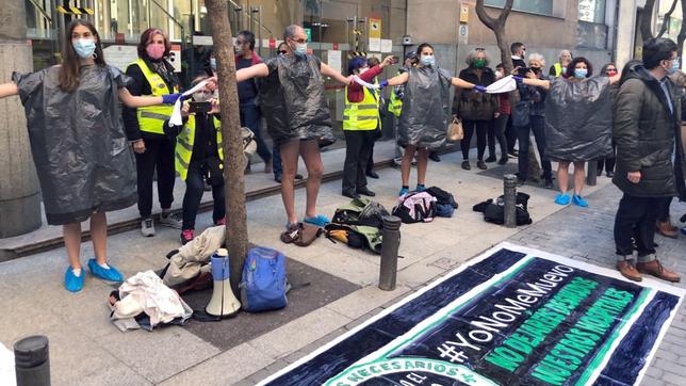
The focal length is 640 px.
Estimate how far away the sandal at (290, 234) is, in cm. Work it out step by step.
Endpoints: (299, 222), (284, 243)
Physical size ≈ 24.6 cm
Size in the image = √((299 − 284)² + (243 − 222)²) = 26 px
Depth = focal length × physical size ÷ size in the image = 640 × 24.6 ÷ 26 = 605.5 cm
